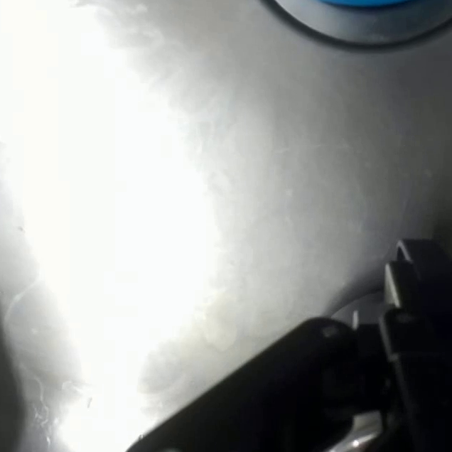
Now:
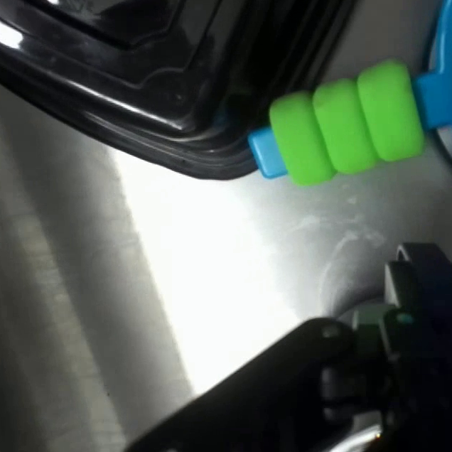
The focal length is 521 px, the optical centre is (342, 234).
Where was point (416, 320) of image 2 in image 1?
on the gripper
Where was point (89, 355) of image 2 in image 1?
out of view
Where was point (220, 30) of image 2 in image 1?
out of view
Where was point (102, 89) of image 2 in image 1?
out of view
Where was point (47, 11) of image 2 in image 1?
out of view
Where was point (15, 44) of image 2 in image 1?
out of view
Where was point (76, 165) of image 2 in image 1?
out of view
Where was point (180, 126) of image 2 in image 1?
out of view
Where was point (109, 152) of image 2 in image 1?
out of view
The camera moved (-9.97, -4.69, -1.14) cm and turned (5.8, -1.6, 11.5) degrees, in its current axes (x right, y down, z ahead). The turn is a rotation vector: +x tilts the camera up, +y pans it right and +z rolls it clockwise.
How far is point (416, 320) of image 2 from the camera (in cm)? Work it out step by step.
Same point in image 1: it moves with the camera, so can't triangulate
Estimated depth ≈ 12.6 cm
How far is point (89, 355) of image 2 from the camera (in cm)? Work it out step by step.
Same point in image 1: out of view, so can't triangulate
Estimated depth ≈ 24.6 cm
